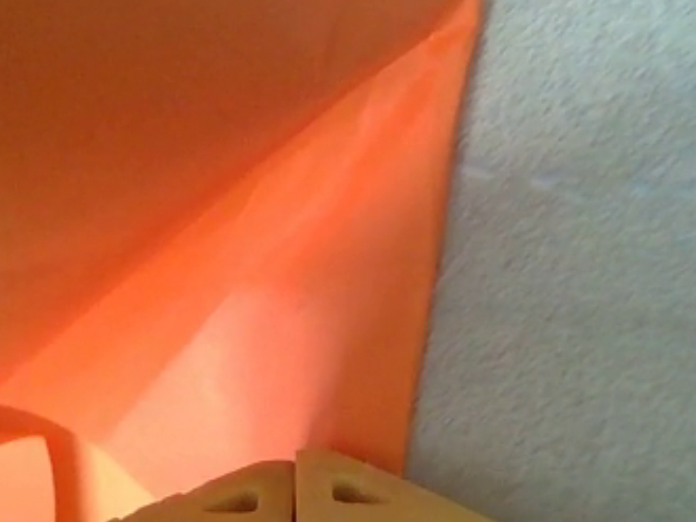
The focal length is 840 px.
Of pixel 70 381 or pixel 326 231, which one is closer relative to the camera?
pixel 326 231

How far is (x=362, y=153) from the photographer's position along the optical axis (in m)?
0.090

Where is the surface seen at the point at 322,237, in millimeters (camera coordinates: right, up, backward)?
(-3, 3, -95)

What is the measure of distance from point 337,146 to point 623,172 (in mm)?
30

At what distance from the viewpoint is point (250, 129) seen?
0.085 meters

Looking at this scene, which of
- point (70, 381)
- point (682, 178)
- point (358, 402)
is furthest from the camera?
point (70, 381)

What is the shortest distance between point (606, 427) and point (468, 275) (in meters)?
0.020

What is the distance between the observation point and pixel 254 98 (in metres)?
0.083

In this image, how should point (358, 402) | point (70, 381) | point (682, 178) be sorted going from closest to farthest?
point (682, 178) < point (358, 402) < point (70, 381)

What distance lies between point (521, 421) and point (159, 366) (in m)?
0.050

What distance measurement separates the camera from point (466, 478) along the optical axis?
0.091 meters

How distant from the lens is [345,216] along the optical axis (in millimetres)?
93

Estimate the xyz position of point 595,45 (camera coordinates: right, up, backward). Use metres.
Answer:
(0.023, 0.020, -0.079)

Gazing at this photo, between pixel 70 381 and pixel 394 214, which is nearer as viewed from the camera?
pixel 394 214

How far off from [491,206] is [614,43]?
0.020 metres

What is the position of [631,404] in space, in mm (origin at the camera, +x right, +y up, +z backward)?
(26, -13, -81)

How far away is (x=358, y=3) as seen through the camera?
81 mm

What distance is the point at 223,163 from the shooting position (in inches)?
3.45

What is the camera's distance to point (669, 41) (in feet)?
0.247

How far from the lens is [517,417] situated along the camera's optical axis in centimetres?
8.7

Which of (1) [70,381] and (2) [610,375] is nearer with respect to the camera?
(2) [610,375]

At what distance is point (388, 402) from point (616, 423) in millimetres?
25

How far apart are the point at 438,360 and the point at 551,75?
0.032 metres
